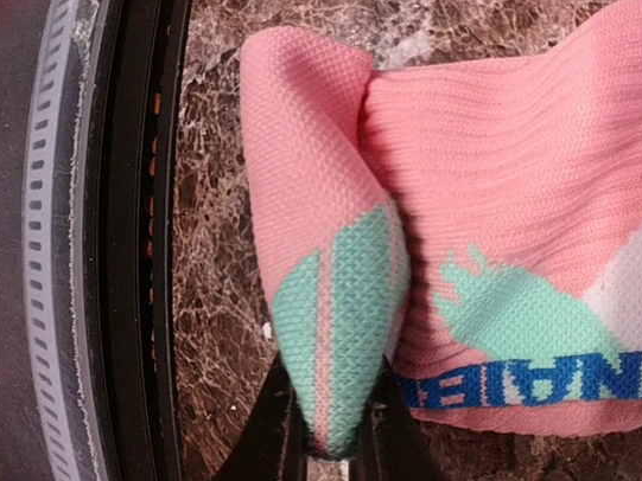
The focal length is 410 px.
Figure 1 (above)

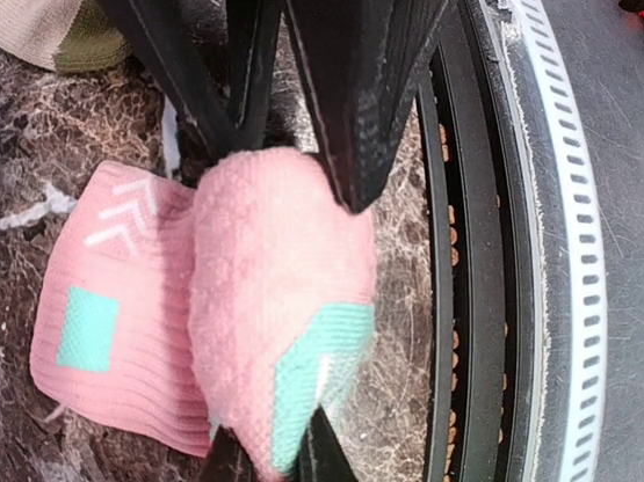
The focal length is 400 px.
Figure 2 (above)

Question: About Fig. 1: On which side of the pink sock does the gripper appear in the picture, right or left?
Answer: Left

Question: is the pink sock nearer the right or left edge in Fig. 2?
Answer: Left

